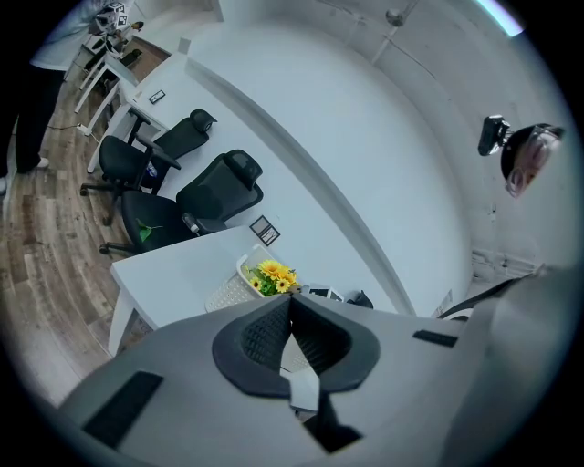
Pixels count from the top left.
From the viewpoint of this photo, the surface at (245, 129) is 38.7 inches away.
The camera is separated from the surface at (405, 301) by 47.7 inches.
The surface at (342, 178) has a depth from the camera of 37.2 inches.
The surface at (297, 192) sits 42.3 inches from the camera.
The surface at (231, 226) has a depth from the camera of 41.4 inches.
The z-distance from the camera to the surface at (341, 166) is 36.9 inches.
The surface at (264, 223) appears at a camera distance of 42.1 inches.
